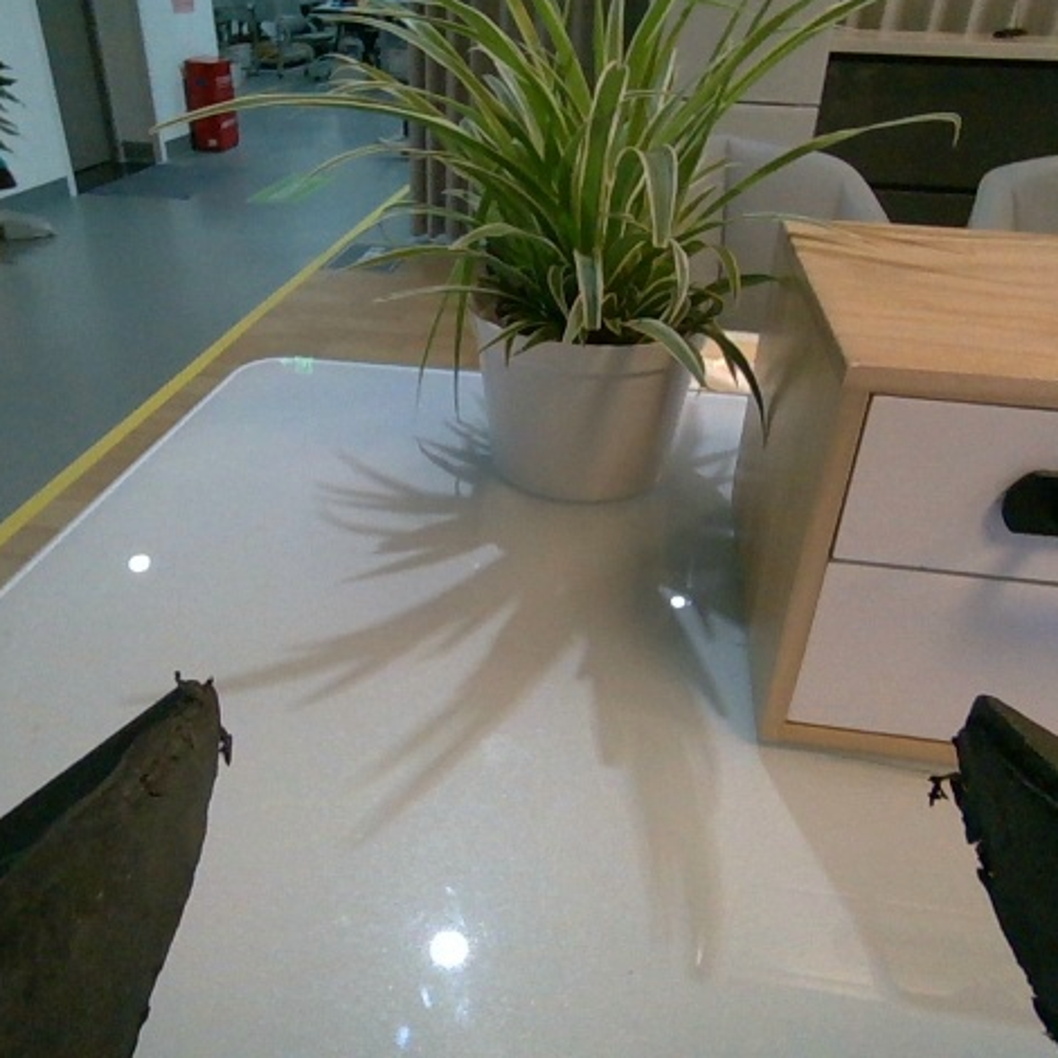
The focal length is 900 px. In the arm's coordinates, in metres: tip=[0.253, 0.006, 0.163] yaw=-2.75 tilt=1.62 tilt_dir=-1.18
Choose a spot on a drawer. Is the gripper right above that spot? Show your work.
Drawer: pixel (928, 482)
Going straight down, the gripper lands: below the image
Gap right in the image ~ 0.172 m
Gap up in the image ~ 0.257 m
Image right, in the arm's axes = (cos(yaw), sin(yaw)) = (cos(-2.75), sin(-2.75)) = (-0.924, -0.382)
Image up, in the arm's axes = (-sin(yaw), cos(yaw)) = (0.382, -0.924)
Move = gap right * image right + gap up * image up = 0.172 * (-0.924, -0.382) + 0.257 * (0.382, -0.924) = (-0.061, -0.303) m
New position = tip + move = (0.253, 0.006) + (-0.061, -0.303) = (0.192, -0.297) m
Distance to move = sqrt((-0.061)**2 + (-0.303)**2) = 0.309 m
Lined up (within 0.02 m)? 0.309 >= 0.02, so no
